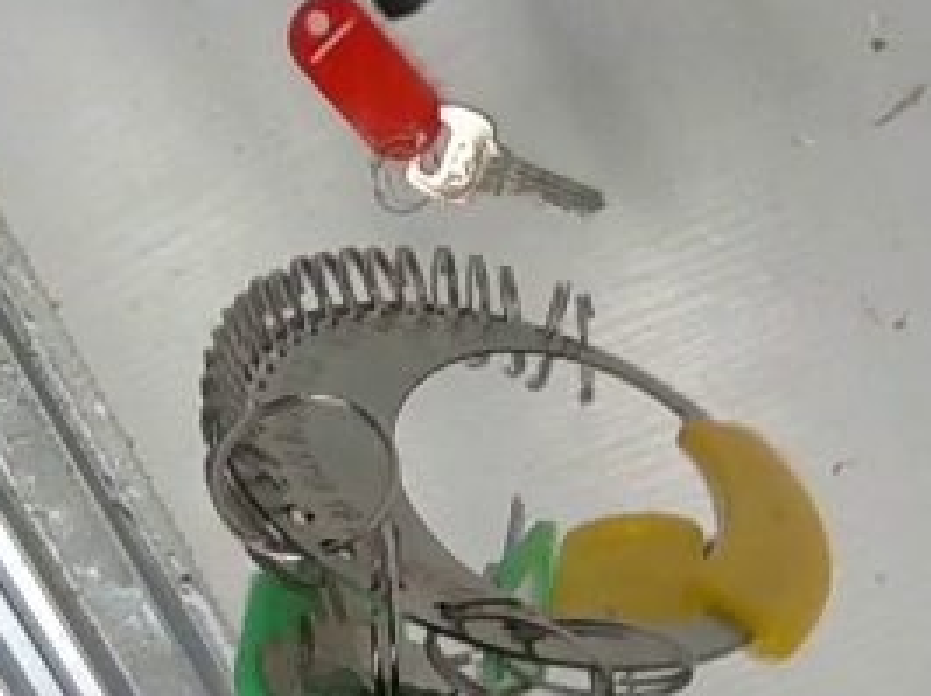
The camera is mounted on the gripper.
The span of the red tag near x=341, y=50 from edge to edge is 2.2 cm.
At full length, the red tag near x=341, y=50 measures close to 4.9 cm.
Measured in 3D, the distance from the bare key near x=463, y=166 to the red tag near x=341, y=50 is 4.4 cm.
